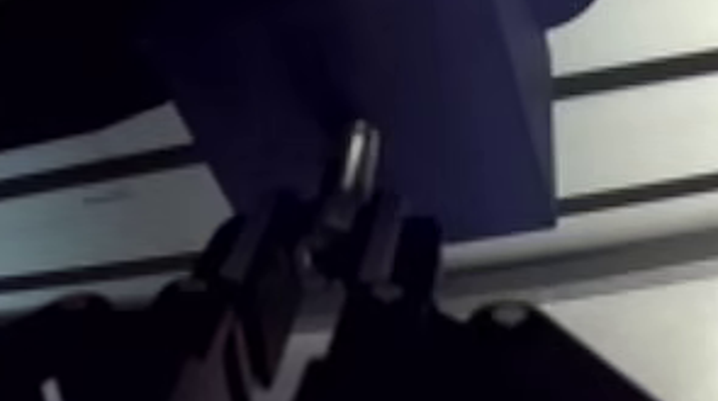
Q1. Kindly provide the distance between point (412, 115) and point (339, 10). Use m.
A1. Somewhere around 0.029 metres.

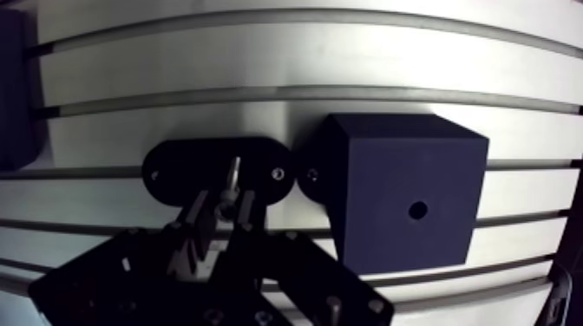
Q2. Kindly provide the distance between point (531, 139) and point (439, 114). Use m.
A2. Somewhere around 0.094 metres.

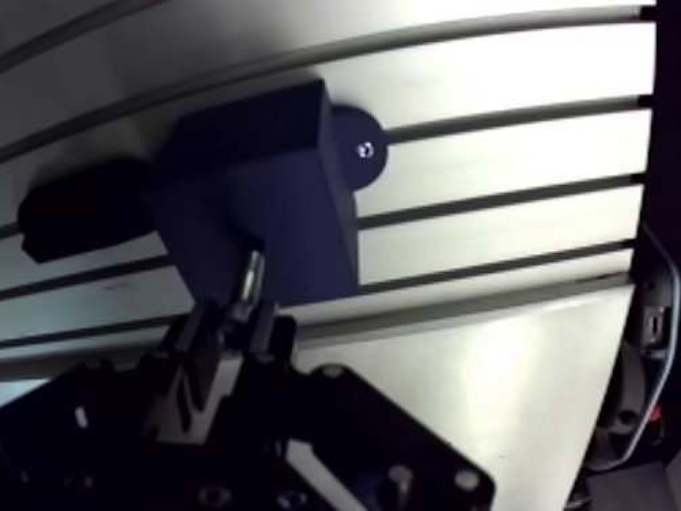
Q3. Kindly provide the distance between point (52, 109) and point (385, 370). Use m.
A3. Somewhere around 0.273 metres.

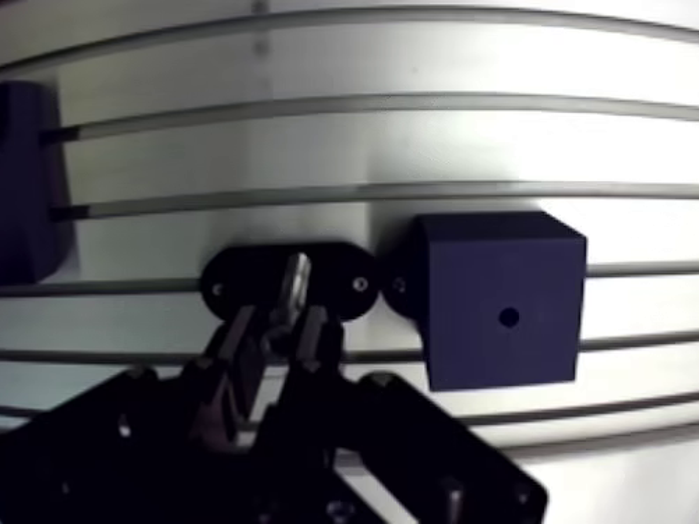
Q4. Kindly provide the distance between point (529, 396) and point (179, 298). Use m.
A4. Somewhere around 0.231 metres.

